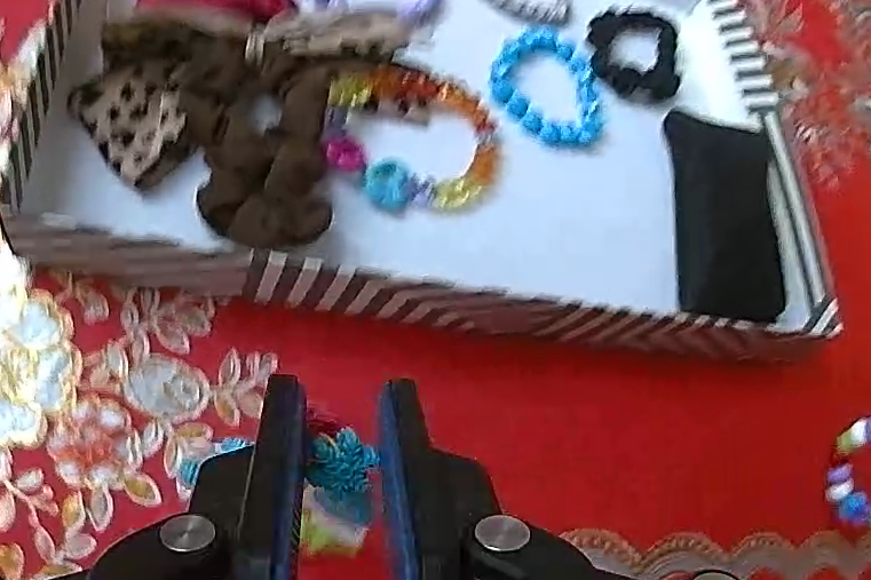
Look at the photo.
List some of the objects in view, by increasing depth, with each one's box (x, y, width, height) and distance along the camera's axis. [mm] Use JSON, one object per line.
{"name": "brown scrunchie", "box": [72, 7, 338, 242], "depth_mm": 252}
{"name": "black pouch", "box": [665, 110, 121, 214], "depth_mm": 256}
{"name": "multicolored bead bracelet", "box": [323, 64, 175, 149], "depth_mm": 279}
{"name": "blue bead bracelet", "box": [489, 26, 114, 122], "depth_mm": 297}
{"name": "black scrunchie", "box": [586, 9, 94, 93], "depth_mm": 323}

